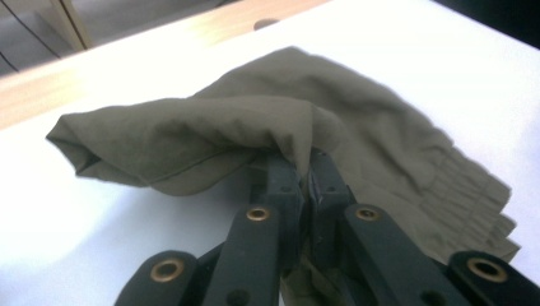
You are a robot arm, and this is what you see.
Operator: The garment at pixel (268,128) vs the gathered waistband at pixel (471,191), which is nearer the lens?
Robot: garment
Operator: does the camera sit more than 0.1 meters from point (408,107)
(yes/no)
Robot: yes
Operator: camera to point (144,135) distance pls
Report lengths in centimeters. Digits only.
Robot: 11.3
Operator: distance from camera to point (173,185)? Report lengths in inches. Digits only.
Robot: 5.1
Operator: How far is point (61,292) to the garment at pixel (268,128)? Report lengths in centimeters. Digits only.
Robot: 16.3
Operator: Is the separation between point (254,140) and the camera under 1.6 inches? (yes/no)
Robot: no
